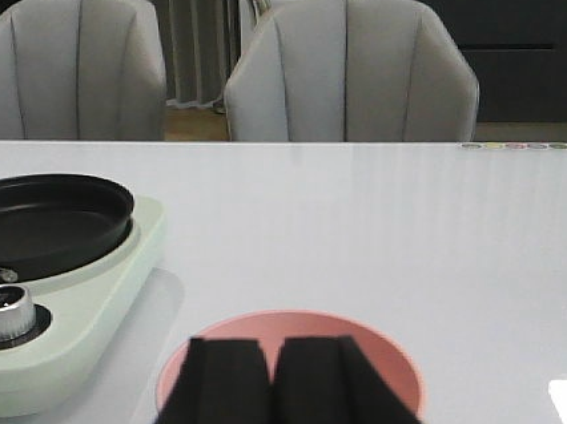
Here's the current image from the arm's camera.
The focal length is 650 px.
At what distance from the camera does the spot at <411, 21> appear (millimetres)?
1342 millimetres
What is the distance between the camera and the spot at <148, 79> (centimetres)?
139.8 centimetres
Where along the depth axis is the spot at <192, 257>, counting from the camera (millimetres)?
589 millimetres
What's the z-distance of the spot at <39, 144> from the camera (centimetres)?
92.3 centimetres
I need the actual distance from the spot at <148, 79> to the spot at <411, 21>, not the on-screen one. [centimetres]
56.5 centimetres
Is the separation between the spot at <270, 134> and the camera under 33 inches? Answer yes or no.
no
